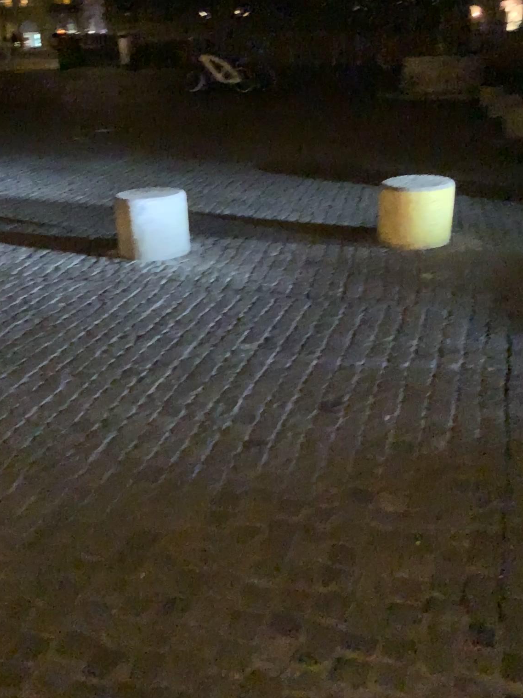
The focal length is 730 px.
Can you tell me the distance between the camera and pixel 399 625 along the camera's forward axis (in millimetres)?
1890

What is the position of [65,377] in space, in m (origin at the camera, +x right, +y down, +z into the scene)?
(-0.88, 0.13, 3.28)

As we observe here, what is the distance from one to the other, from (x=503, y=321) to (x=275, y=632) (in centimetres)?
248

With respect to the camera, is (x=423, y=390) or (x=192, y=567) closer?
(x=192, y=567)

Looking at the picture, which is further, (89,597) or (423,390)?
(423,390)

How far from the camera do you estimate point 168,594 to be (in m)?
2.00

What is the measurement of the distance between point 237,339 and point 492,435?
1.39m

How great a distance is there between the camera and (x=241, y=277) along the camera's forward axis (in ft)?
15.5

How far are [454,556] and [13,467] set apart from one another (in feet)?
5.00

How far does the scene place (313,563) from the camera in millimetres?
2111

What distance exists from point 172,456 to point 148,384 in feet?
2.04

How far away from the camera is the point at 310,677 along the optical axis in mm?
1746

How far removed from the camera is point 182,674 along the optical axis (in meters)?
1.76

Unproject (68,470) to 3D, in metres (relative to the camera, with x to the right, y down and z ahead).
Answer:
(-0.68, 0.43, 2.57)

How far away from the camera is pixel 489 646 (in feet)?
5.98

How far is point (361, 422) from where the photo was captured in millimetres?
2861

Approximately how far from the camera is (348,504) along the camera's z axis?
7.78 ft

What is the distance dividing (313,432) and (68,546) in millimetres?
1021

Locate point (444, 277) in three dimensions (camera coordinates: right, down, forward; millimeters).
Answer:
(1157, -453, 4668)

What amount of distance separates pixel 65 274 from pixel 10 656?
132 inches
